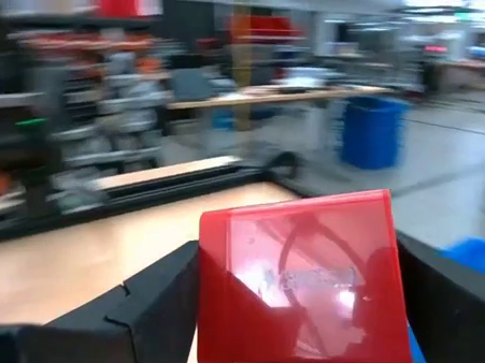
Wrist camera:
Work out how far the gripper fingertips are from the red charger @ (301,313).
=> 2.6 cm in a straight line.
